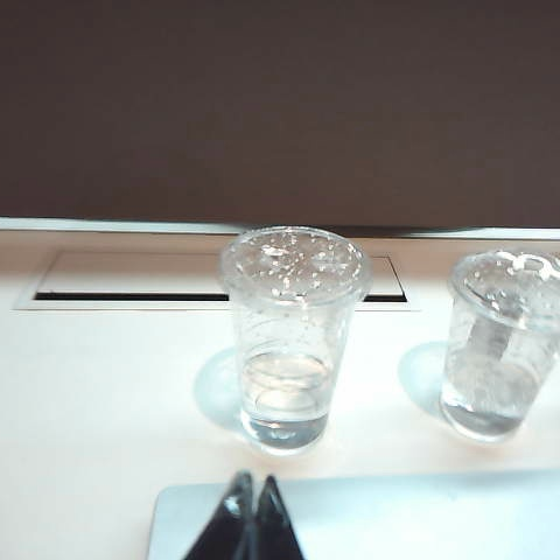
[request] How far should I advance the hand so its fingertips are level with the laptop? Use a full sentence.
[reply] Depth-wise, along the approach, the laptop lies in front of the fingers by 15.2 cm.
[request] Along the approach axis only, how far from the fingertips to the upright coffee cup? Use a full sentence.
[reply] Only counting the approach direction, the upright coffee cup is forward of the fingertip plane by 19.9 cm.
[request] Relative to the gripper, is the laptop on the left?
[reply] No
